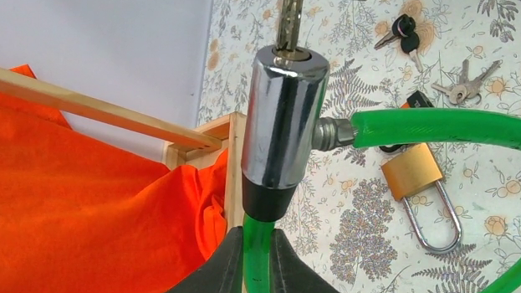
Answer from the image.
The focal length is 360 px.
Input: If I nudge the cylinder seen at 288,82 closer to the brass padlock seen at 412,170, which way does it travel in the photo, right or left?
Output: Right
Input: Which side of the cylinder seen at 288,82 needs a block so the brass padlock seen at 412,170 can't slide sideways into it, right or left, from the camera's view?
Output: Right
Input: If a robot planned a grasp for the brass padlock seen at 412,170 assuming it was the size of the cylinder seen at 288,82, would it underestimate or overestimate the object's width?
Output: Underestimate
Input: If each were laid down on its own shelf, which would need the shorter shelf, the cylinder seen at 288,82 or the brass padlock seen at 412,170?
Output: The cylinder
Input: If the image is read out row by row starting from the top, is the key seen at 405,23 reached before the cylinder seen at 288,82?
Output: Yes
